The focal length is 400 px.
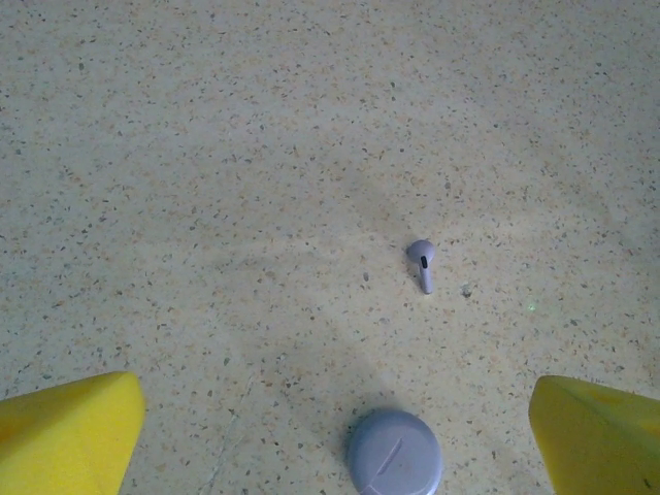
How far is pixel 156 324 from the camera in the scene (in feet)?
0.748

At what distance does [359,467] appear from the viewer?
0.662ft

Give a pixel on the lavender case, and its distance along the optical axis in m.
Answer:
(393, 466), 0.202 m

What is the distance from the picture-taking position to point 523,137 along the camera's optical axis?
28.7cm

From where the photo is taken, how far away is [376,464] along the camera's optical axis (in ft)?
0.660

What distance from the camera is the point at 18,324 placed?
0.221 metres

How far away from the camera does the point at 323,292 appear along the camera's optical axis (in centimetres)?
24.3

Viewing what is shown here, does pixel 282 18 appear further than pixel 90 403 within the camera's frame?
Yes

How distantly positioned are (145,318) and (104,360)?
0.100 feet

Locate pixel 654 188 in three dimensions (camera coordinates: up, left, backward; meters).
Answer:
(0.042, -0.234, -0.287)

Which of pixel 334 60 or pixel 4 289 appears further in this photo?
pixel 334 60

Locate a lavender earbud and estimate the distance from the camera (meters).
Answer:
(421, 263), 0.241 meters

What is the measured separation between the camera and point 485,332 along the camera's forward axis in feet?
0.807

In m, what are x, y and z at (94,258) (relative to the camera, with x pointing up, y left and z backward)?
(-0.007, 0.138, -0.234)

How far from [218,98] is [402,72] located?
13.3 cm

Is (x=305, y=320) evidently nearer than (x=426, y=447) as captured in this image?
No

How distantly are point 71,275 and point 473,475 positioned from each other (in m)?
0.256

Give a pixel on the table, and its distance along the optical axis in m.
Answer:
(205, 155), 0.258 m

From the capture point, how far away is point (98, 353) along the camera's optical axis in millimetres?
221

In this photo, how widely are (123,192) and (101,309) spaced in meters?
0.072
